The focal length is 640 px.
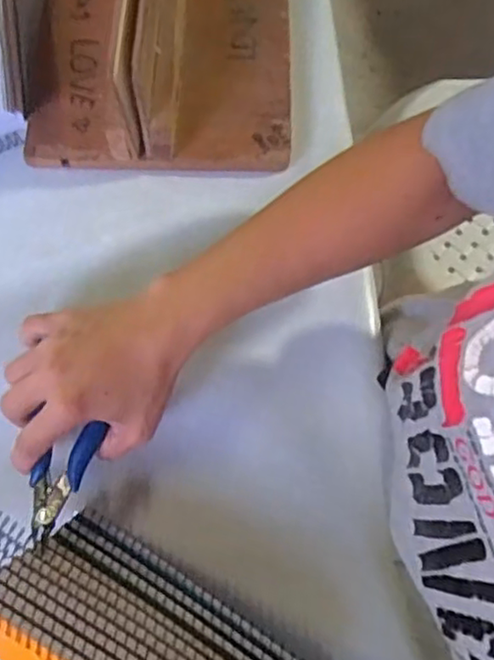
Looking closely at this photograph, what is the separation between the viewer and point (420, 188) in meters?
0.35

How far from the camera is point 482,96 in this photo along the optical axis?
303mm

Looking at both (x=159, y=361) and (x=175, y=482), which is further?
(x=175, y=482)

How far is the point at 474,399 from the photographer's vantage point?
0.25 m

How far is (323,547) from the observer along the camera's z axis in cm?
43.5

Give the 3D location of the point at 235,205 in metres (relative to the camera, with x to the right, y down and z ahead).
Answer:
(-0.010, -0.094, 0.479)

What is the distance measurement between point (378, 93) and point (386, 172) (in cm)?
111.1

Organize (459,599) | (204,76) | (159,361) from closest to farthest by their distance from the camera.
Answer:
(459,599), (159,361), (204,76)

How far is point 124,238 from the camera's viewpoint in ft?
1.53

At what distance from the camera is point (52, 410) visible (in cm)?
36.7

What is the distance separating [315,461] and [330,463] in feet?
0.03

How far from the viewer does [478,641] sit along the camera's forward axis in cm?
27.3

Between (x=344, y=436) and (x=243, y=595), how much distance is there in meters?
0.12

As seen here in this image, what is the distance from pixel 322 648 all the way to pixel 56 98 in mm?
410

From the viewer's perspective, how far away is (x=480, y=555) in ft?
0.87

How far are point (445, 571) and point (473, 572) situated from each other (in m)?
0.02

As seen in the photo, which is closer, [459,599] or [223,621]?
[459,599]

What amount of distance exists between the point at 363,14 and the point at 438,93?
2.440 ft

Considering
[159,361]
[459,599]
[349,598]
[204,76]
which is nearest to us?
[459,599]

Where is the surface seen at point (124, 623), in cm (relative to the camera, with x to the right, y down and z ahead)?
(-6.8, 15.7, 36.2)

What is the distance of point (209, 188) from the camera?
0.48 m

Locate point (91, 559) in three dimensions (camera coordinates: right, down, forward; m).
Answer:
(-0.095, 0.136, 0.393)

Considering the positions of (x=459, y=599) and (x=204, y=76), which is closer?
(x=459, y=599)
